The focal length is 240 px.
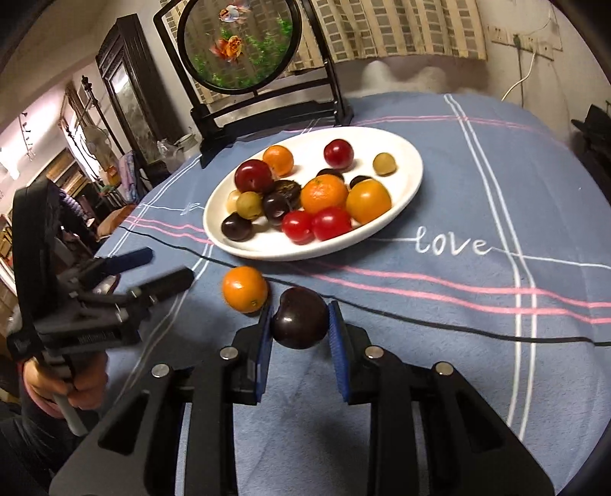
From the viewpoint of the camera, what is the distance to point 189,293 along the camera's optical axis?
8.84 inches

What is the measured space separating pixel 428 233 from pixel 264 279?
0.461 ft

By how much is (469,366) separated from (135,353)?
296mm

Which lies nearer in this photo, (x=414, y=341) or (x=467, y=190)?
(x=414, y=341)

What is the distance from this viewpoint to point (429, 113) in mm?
321

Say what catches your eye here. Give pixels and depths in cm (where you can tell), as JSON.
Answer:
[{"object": "dark plum", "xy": [300, 318], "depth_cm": 10.2}, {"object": "thin black cable", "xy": [420, 322]}, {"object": "black stand", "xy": [244, 50]}, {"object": "white plate", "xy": [408, 168], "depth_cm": 21.4}]

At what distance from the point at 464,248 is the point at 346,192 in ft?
0.37

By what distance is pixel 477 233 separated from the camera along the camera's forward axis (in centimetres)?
15.5

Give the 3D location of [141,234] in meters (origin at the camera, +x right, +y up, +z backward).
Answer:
(-0.303, 0.027, -0.367)

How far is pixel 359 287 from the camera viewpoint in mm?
172

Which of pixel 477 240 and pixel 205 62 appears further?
pixel 205 62

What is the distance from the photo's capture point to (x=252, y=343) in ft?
0.28

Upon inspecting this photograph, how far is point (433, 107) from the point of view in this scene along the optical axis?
0.33 m

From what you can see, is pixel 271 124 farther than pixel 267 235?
Yes

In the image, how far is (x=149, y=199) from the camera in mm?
462

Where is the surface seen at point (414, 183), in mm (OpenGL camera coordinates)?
(97, 57, -181)

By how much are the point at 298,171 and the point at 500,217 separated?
25.4 cm

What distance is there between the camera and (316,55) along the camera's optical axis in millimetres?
665
